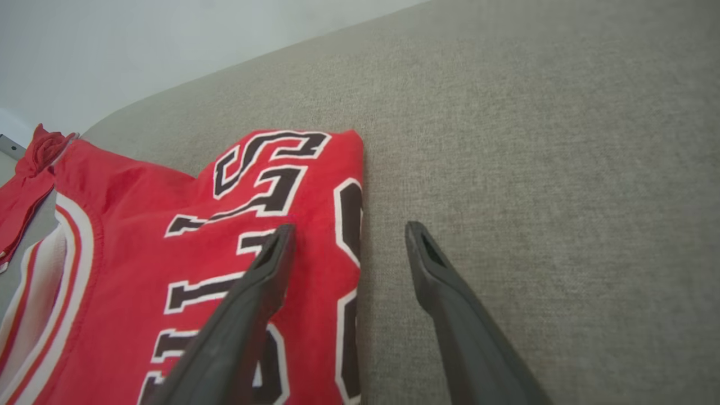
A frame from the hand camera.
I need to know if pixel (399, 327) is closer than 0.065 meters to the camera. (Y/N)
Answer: N
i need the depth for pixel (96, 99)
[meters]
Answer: roughly 0.642 meters
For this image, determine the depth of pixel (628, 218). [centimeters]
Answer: roughly 9.5 centimeters
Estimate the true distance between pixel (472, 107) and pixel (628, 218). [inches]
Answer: roughly 3.3 inches
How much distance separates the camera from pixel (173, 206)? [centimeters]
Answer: roughly 14.2 centimeters
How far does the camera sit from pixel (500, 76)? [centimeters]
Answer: roughly 15.4 centimeters
